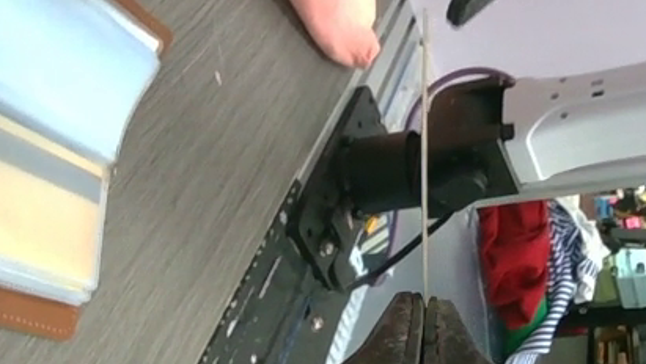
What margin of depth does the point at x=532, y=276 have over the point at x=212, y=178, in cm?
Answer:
Depth difference is 47.8 centimetres.
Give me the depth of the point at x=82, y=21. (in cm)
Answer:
Roughly 30.8 centimetres.
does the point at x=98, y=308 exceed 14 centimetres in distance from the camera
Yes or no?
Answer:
Yes
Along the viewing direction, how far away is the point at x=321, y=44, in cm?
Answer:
The depth is 55.2 centimetres.
